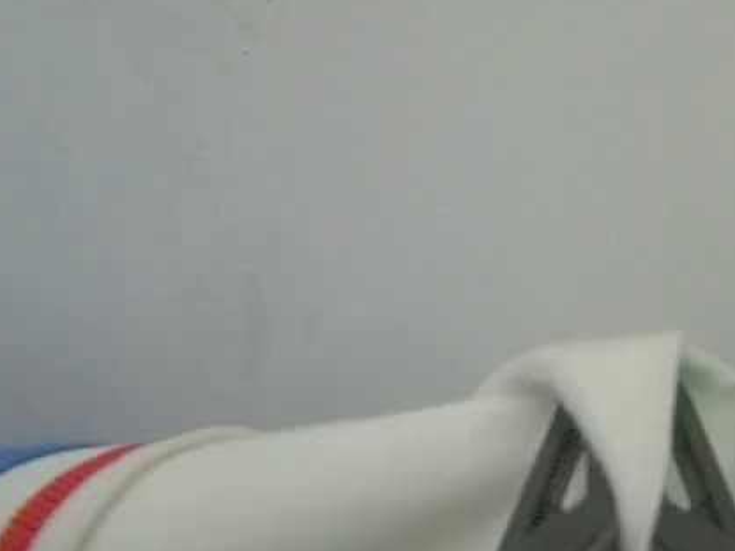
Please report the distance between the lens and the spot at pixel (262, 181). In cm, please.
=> Approximately 27.2 centimetres.
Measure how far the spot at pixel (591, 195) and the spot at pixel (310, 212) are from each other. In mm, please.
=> Approximately 82 millimetres.
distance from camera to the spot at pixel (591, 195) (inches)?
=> Approximately 9.4 inches.
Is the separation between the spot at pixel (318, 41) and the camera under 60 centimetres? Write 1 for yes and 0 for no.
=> 1
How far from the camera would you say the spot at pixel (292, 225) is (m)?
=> Approximately 0.274 metres.
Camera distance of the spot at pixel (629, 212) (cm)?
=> Approximately 23.6 centimetres.
